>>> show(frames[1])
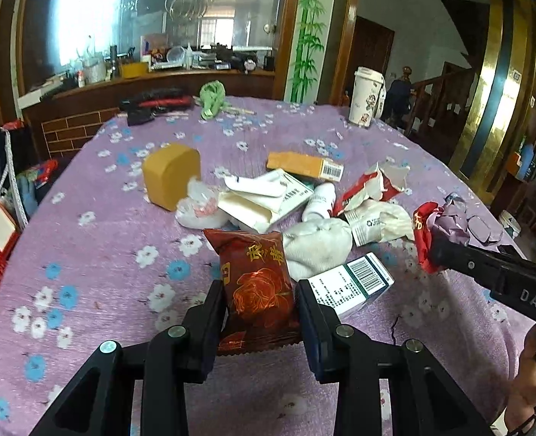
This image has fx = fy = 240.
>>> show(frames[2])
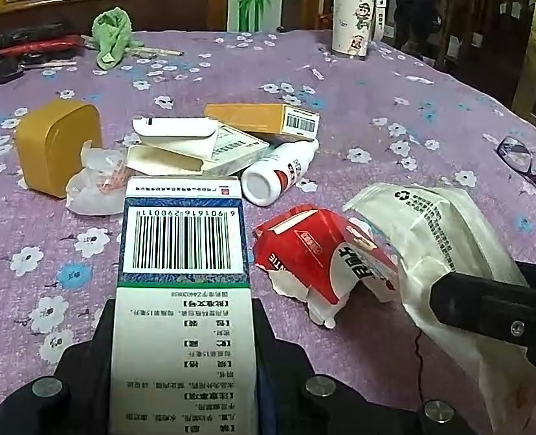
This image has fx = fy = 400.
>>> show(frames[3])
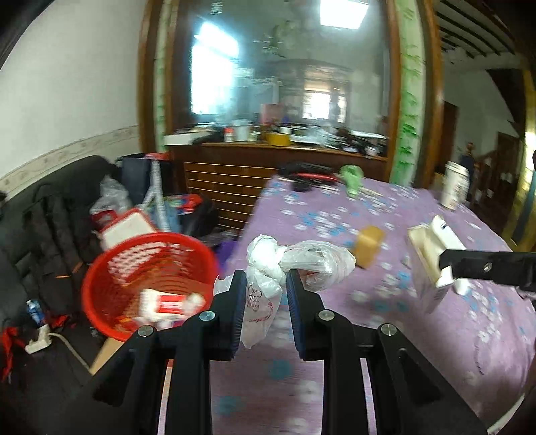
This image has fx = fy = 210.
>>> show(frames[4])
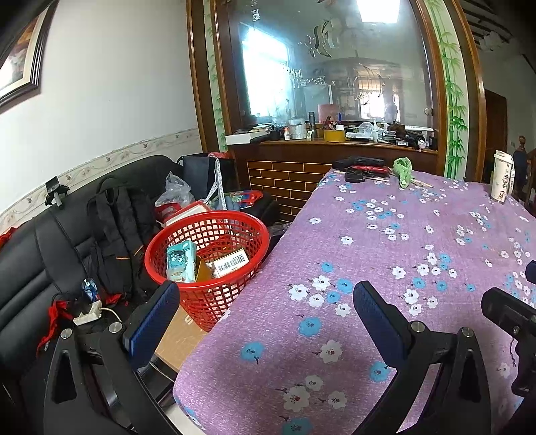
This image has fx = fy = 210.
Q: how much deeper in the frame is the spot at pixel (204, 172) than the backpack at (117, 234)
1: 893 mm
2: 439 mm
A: 2: 439 mm
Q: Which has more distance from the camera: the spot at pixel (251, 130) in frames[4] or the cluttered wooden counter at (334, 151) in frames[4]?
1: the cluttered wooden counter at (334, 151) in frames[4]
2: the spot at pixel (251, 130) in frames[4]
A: 2: the spot at pixel (251, 130) in frames[4]
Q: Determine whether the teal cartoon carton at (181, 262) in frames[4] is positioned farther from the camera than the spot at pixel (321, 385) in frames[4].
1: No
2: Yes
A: 2: Yes
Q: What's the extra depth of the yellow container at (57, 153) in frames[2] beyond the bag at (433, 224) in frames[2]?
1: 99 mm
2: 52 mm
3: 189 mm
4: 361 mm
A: 1: 99 mm
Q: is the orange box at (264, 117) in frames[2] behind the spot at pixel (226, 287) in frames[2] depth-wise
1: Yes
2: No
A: 1: Yes
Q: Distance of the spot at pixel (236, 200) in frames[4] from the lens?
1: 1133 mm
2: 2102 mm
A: 1: 1133 mm
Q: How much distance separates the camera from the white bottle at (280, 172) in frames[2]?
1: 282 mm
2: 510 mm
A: 1: 282 mm
